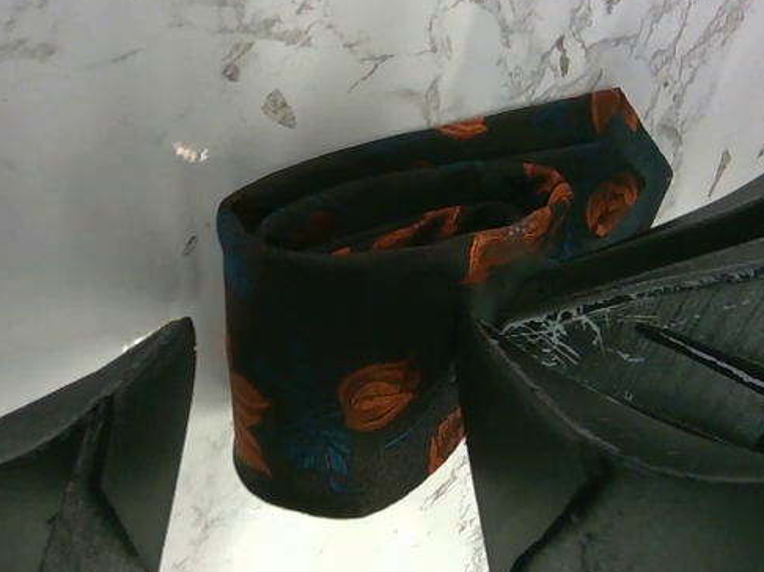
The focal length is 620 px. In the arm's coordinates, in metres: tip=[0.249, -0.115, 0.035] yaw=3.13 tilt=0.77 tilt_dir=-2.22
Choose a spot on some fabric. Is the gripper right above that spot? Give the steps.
Fabric: at (390, 285)
Spot straight below the gripper: (324, 333)
Offset right in the image ~ 0.004 m
Offset up in the image ~ 0.017 m
Image right, in the arm's axes = (cos(yaw), sin(yaw)) = (cos(3.13), sin(3.13)) = (-1.000, 0.012)
Image up, in the arm's axes = (-sin(yaw), cos(yaw)) = (-0.012, -1.000)
Move = offset right * image right + offset up * image up = 0.004 * (-1.000, 0.012) + 0.017 * (-0.012, -1.000) = (-0.004, -0.017) m
New position = tip + move = (0.249, -0.115) + (-0.004, -0.017) = (0.245, -0.132) m
Length of the move = sqrt((-0.004)**2 + (-0.017)**2) = 0.017 m
Lined up (within 0.02 m)? 0.017 < 0.02, so yes
